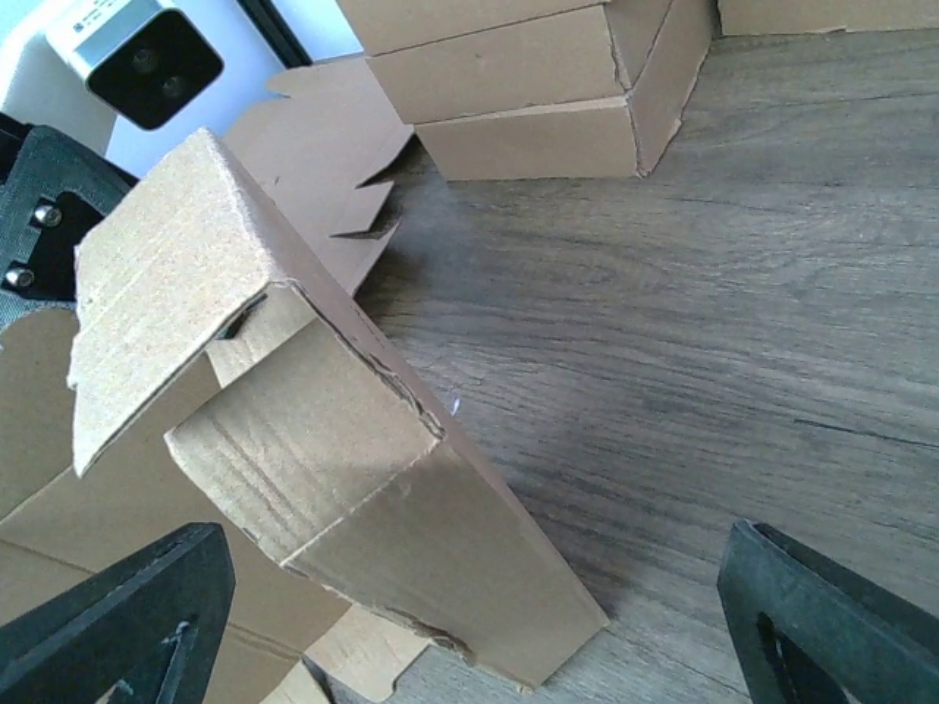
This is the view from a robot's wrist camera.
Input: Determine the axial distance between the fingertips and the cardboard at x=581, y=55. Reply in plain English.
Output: 32.3 cm along the approach axis.
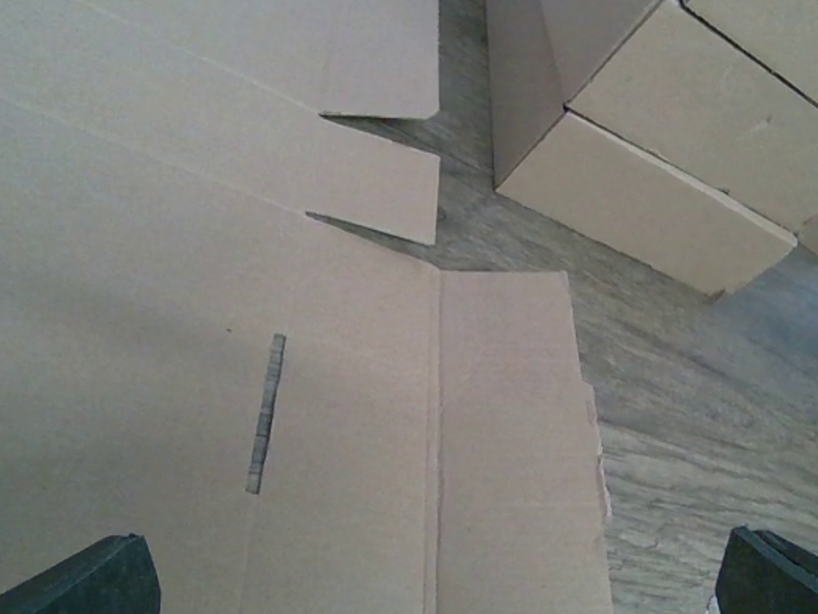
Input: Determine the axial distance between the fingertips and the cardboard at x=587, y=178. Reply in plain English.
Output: 26.4 cm along the approach axis.
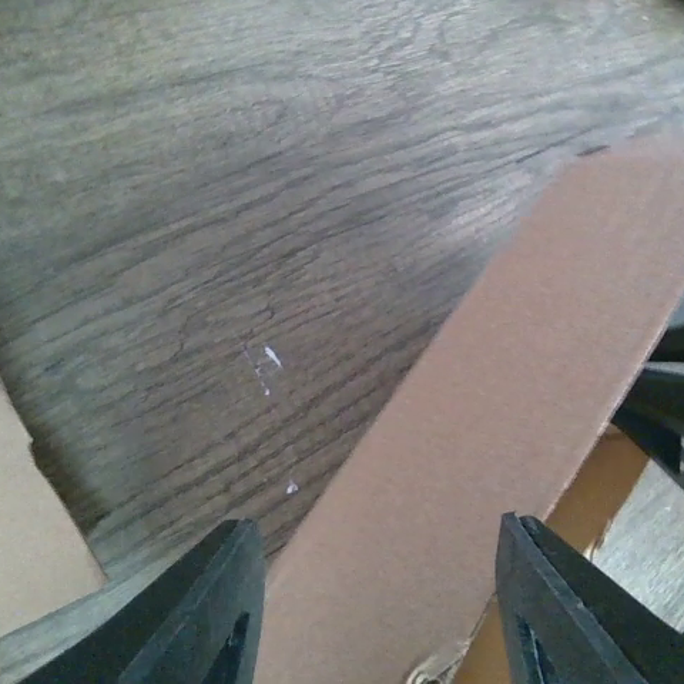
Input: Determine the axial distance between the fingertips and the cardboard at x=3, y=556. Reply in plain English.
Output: 8.5 cm along the approach axis.
